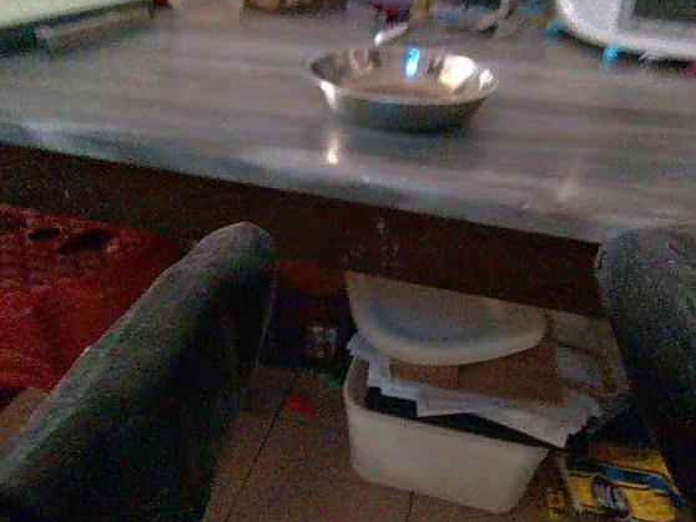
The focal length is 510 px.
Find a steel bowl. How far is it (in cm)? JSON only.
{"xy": [376, 75], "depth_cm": 41.0}
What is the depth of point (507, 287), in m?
0.316
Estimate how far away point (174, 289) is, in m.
0.070
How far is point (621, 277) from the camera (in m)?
0.092
